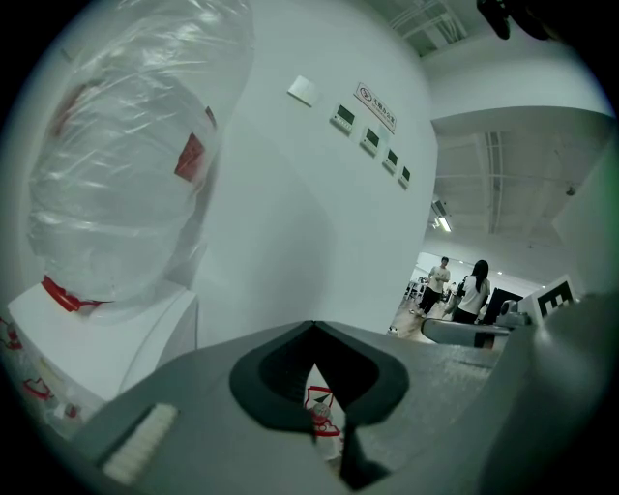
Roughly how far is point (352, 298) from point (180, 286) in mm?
549

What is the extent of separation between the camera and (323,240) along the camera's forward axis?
43.2 cm

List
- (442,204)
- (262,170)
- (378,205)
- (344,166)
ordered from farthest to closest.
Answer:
(442,204) → (378,205) → (344,166) → (262,170)

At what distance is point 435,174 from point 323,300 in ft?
3.427

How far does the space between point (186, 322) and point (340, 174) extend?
0.535 meters

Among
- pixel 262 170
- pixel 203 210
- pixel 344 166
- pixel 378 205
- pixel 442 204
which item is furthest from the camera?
pixel 442 204

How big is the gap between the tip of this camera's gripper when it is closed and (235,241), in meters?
0.291

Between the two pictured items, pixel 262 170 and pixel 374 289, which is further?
pixel 374 289

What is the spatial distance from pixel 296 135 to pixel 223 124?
0.183 m

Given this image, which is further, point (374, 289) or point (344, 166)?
point (374, 289)

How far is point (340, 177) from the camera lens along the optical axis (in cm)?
41.5

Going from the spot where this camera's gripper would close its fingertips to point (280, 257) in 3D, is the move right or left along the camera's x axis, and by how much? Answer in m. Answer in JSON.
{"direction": "left", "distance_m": 0.091}

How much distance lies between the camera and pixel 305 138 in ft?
1.120

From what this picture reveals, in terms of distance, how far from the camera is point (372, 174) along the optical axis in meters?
0.472

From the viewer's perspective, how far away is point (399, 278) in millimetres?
695

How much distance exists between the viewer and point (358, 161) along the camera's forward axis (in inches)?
17.05

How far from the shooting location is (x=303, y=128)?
33.1 centimetres

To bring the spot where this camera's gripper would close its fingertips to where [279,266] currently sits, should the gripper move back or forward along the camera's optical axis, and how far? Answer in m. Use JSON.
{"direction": "forward", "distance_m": 0.274}

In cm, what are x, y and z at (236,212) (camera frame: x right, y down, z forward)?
(-17.3, -8.3, 31.0)

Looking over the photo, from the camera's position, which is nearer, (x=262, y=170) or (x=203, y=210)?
(x=203, y=210)

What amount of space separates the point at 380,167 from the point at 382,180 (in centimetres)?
4.9

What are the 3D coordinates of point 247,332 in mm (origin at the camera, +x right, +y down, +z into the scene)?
(-189, 248, 375)

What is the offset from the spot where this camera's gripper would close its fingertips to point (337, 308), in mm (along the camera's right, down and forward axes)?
(88, 175, 409)

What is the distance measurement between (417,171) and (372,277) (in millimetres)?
597

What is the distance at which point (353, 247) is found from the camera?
1.616 ft

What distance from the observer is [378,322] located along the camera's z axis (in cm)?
69.3

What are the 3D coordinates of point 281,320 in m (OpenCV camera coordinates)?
(-0.091, 0.225, 0.420)
